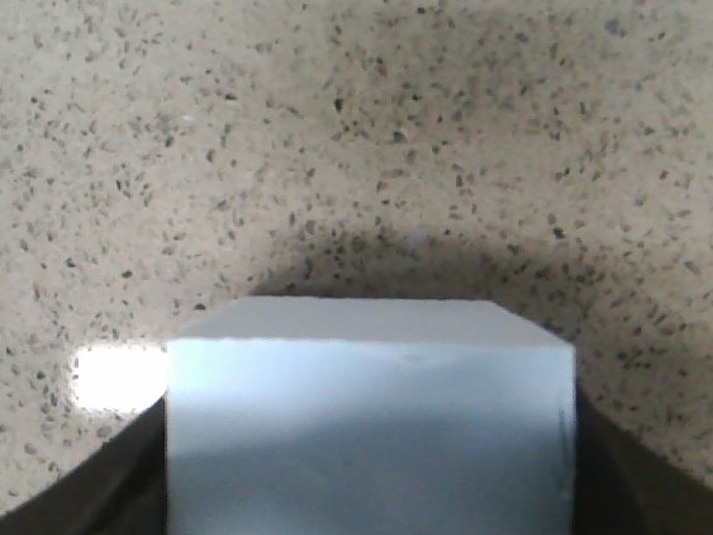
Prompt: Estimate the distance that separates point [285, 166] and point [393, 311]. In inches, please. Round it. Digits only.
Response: 2

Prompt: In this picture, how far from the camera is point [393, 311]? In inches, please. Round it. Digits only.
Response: 5

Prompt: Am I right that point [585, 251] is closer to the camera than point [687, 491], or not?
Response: No

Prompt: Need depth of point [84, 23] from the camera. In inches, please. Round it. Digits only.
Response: 6

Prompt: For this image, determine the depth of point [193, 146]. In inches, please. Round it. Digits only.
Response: 6

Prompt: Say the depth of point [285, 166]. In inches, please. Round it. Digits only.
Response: 6

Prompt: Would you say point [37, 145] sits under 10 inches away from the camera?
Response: Yes

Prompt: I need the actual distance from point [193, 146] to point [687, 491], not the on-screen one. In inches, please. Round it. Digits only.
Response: 5

